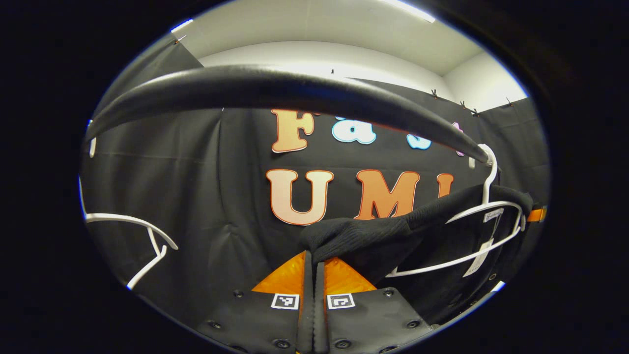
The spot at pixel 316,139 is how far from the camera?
about 75.0 cm
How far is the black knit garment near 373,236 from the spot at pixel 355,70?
about 119.7 cm
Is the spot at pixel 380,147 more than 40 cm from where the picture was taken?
yes
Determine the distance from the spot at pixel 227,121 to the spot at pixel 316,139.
about 54.4 cm
